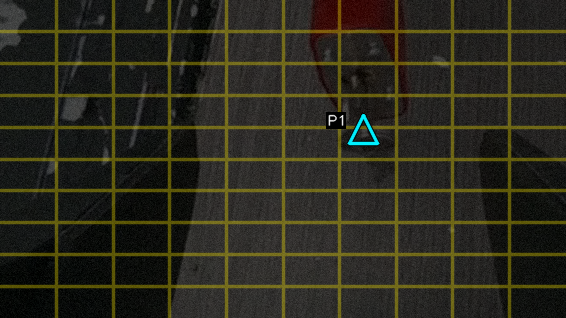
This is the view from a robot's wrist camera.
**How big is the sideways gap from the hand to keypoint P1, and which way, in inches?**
0.2in right.

